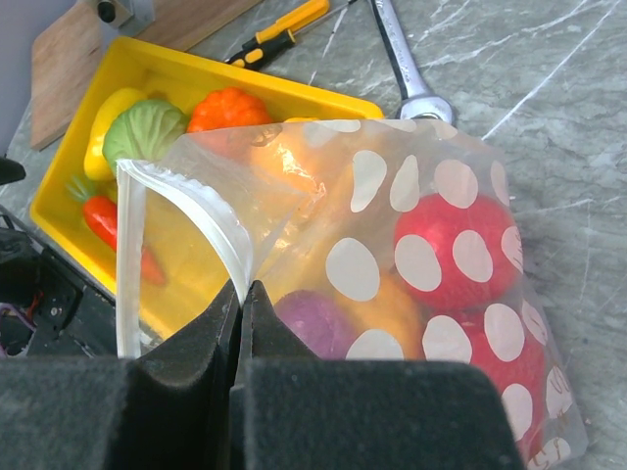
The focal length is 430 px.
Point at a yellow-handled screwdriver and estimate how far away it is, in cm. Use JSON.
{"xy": [272, 41], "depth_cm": 44.4}
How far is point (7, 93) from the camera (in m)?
0.73
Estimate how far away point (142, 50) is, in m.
0.48
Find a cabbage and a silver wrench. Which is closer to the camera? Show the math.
Cabbage: pixel (145, 129), depth ≈ 40.8 cm
Silver wrench: pixel (422, 103), depth ≈ 35.4 cm
Comparison: 35.4 < 40.8
Answer: silver wrench
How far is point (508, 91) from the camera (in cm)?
32.9
